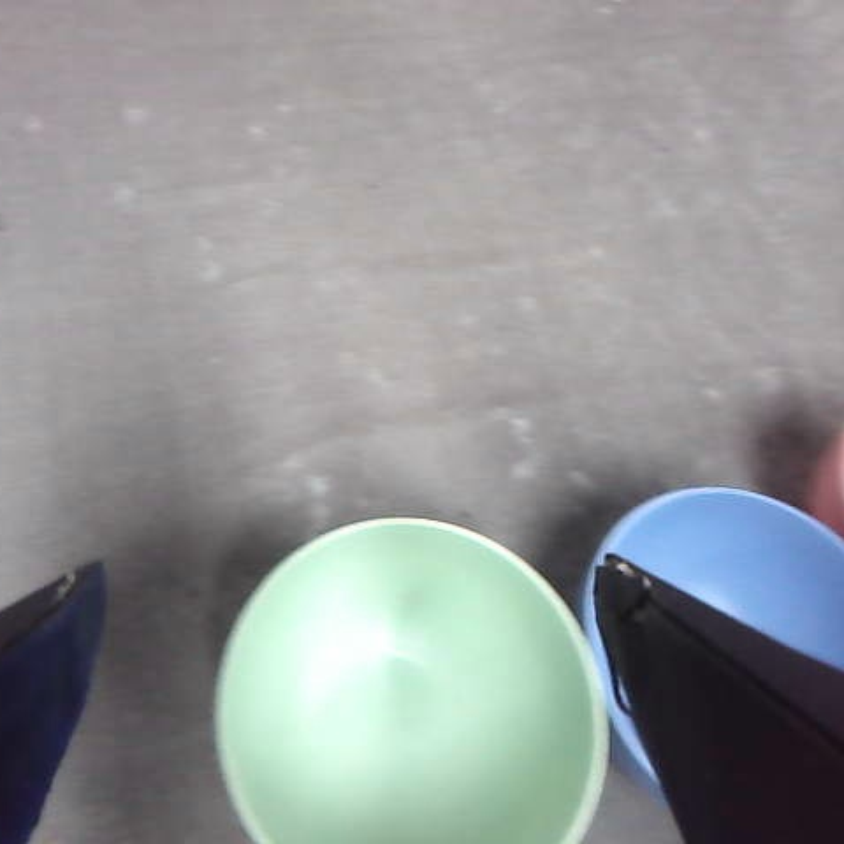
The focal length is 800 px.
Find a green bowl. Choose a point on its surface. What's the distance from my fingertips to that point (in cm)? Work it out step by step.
Where the fingertips would meet: at (352, 584), depth ≈ 13.3 cm
Green bowl: at (412, 693), depth ≈ 37.5 cm
Ahead = object depth - fingertip depth = 37.5 - 13.3 = 24.2 cm
Right of the fingertips ≈ 2.8 cm
Down from the fingertips ≈ 10.0 cm
Total distance = sqrt(ahead^2 + right^2 + down^2) = sqrt(24.2^2 + 2.8^2 + 10.0^2) = 26.3 cm
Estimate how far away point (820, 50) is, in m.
0.689
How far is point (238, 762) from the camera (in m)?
0.297
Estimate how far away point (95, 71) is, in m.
0.567
